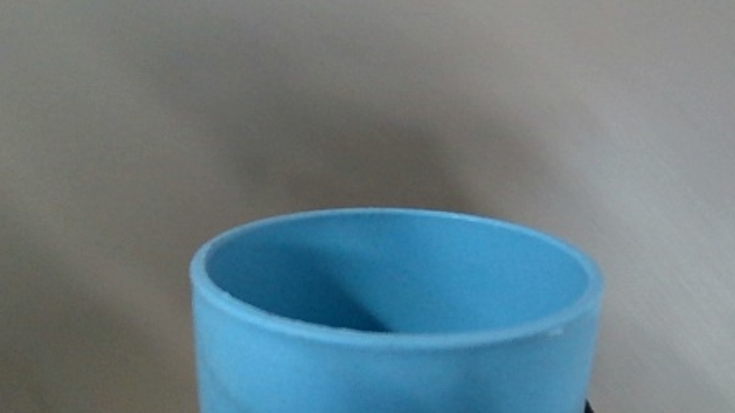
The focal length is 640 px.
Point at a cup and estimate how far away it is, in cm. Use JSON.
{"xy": [397, 357], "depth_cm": 8.9}
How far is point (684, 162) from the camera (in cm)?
21.1
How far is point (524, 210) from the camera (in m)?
0.217
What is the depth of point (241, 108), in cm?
22.6
